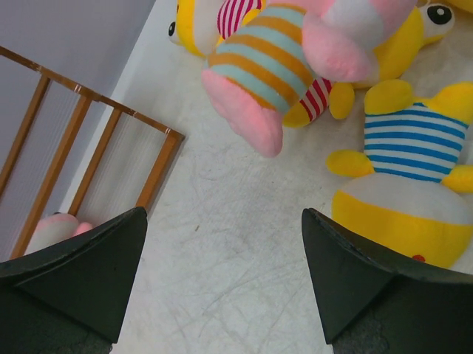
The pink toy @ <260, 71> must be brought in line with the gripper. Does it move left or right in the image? left
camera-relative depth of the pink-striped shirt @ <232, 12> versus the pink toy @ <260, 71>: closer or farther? farther
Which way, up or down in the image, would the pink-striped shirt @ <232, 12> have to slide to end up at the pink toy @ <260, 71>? down
